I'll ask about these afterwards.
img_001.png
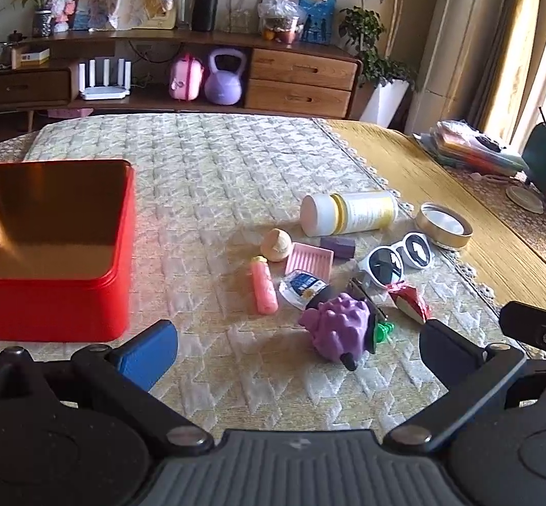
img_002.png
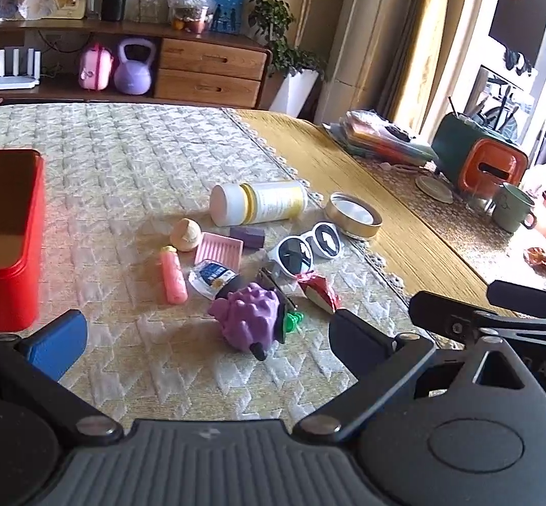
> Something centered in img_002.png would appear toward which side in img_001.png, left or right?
right
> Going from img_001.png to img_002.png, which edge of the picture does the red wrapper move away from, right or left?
right
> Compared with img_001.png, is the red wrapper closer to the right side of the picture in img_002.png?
no
